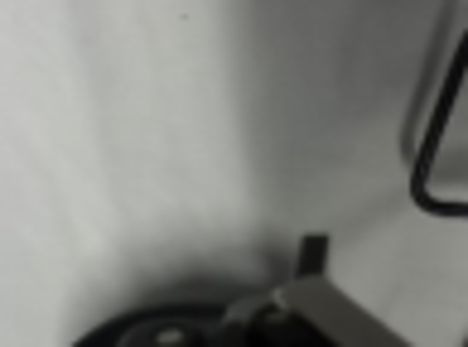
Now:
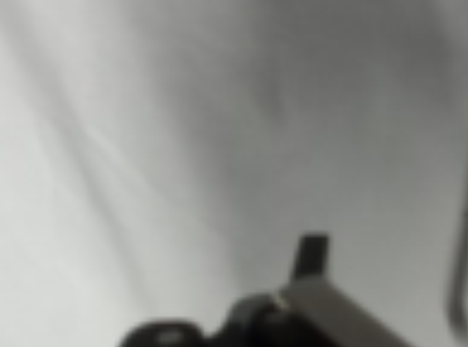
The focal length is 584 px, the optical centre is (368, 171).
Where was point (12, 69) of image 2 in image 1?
out of view
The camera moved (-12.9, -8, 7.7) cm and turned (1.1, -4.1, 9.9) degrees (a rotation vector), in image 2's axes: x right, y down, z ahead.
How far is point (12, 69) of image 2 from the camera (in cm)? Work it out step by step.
Match in image 1: out of view, so can't triangulate
Depth ≈ 22.2 cm
